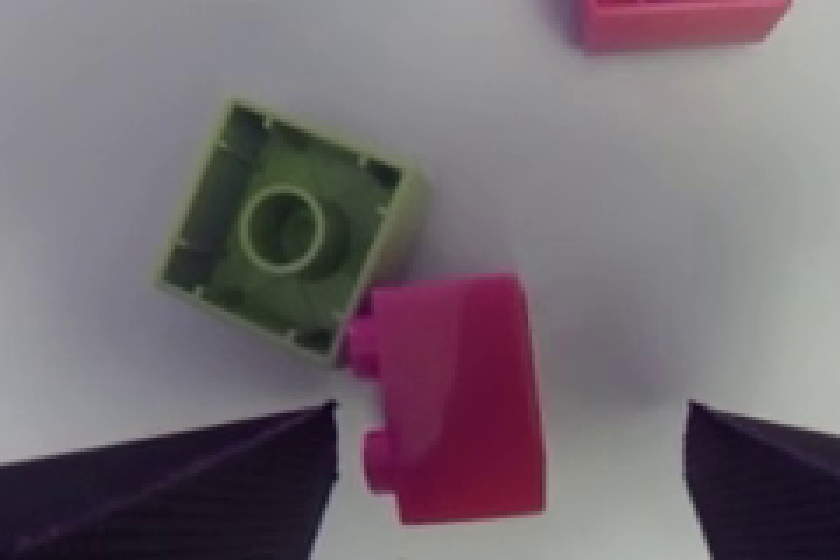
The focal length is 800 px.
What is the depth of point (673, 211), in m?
0.132
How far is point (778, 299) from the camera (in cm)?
13.0
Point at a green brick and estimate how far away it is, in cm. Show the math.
Position in the image: (299, 222)
Opposite edges: (251, 328), (333, 138)
Size in the image = sqrt((333 - 251)^2 + (328 - 138)^2) = 207 px
True size: about 3.1 cm
Distance = focal length * true size / size in the image = 800 * 3.1 / 207 = 12.0 cm
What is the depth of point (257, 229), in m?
0.115
